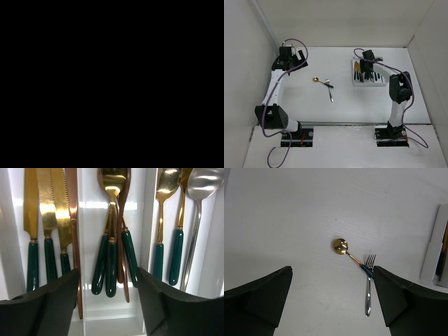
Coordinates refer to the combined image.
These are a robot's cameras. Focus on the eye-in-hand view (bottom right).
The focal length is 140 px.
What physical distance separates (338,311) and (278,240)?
0.248m

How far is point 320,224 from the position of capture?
34.7 centimetres

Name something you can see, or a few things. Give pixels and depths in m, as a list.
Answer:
- spoon (340,246): 0.351 m

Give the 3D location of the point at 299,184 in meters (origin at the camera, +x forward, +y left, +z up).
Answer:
(0.325, 0.088, 0.167)

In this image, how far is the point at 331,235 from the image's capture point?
35.8 cm

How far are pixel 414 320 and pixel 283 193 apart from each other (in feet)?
1.132

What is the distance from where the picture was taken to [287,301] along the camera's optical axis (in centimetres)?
34.5

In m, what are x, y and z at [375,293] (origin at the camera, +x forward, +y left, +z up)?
(0.412, -0.115, -0.118)

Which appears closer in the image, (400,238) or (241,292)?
(241,292)

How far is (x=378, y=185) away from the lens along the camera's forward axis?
379 millimetres

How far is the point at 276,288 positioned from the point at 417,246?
448 mm

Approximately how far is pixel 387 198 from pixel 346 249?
191 millimetres

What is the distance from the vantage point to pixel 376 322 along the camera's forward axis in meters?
0.425

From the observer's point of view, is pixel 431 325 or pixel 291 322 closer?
pixel 431 325

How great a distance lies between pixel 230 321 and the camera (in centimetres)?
6.6

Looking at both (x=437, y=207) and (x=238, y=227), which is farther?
(x=437, y=207)

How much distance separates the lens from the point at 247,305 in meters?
0.078

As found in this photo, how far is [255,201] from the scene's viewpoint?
0.997 ft
